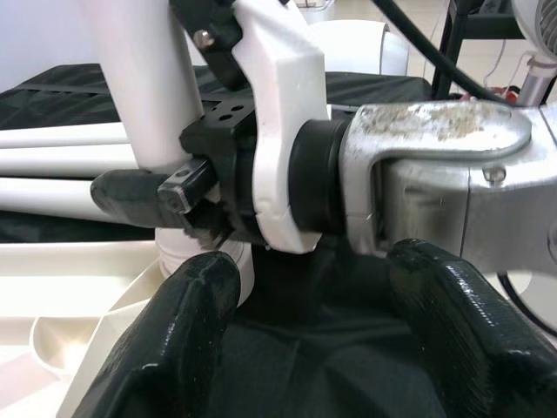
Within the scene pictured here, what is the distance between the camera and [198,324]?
6.9 cm

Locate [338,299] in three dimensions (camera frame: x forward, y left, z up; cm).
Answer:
(23.1, -3.8, -5.7)

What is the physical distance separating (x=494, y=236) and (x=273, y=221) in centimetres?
7.5

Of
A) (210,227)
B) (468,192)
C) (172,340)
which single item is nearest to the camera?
(172,340)

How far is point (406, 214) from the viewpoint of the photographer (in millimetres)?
117

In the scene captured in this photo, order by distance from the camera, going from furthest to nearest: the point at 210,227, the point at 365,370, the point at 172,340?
1. the point at 365,370
2. the point at 210,227
3. the point at 172,340

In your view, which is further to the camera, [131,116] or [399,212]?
[131,116]

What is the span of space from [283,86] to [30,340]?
203mm

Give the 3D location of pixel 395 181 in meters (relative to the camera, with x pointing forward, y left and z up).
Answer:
(0.113, -0.038, 0.010)

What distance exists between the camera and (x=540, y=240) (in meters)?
0.108

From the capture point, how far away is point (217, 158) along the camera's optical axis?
0.140 meters

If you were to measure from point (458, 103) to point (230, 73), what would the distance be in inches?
3.14

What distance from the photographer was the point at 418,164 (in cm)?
10.9

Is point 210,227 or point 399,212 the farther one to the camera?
point 210,227

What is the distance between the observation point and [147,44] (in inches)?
5.33

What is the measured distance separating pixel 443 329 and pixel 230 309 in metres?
0.051

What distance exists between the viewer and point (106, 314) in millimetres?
202

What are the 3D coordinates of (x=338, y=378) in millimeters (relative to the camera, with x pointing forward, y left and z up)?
(196, -33, -93)

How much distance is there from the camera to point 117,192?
155 millimetres

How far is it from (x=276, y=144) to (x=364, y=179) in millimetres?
34

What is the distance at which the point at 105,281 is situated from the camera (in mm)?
232

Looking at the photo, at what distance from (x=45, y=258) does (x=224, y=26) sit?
20.6cm
